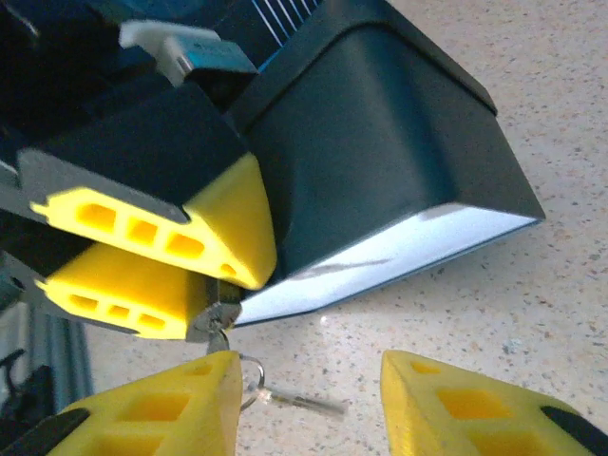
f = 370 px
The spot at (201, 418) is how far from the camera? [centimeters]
6.4 centimeters, roughly.
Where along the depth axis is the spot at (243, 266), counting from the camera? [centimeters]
Around 10.9 centimeters.
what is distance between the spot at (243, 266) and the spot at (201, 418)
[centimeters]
Around 5.0 centimeters, point to point.
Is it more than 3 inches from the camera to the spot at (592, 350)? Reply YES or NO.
YES.
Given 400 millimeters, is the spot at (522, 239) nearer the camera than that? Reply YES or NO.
YES.
